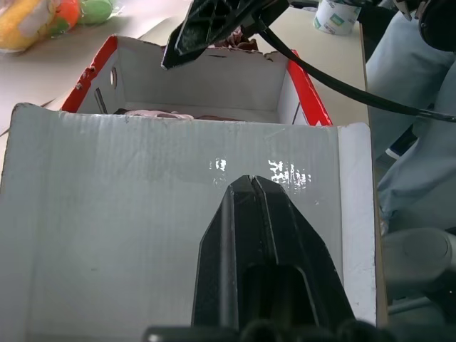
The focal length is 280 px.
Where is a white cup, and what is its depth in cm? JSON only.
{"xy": [336, 16], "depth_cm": 53.0}
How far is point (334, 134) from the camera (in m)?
0.133
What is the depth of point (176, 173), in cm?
12.6
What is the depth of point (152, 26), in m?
0.467
